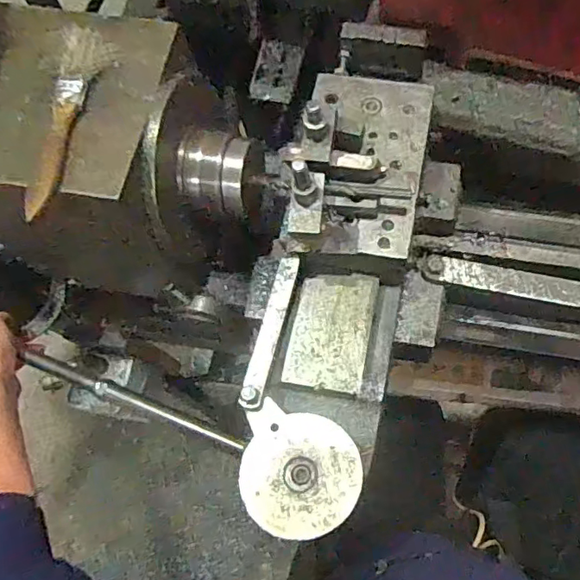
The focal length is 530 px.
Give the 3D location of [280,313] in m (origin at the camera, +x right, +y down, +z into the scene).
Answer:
(-0.004, 0.024, 0.474)

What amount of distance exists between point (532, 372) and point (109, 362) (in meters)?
0.537

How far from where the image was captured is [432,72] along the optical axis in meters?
0.620

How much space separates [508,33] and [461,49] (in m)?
0.052

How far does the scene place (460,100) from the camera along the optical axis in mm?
623

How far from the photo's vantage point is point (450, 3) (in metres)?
0.582

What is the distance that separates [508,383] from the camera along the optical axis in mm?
595

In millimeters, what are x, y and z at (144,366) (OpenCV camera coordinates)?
(-187, 109, 746)

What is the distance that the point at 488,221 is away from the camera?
1.747 feet

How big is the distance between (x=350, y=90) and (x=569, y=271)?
0.280 m

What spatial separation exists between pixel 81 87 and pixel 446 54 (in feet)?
1.287

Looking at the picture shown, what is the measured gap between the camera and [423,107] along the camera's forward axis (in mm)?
506

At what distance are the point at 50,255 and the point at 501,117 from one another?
19.77 inches

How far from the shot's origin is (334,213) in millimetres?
471

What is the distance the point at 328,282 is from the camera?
495 mm

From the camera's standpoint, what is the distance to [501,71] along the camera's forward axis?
611mm

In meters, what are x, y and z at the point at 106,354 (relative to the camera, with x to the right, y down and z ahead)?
(-0.230, 0.090, 0.732)
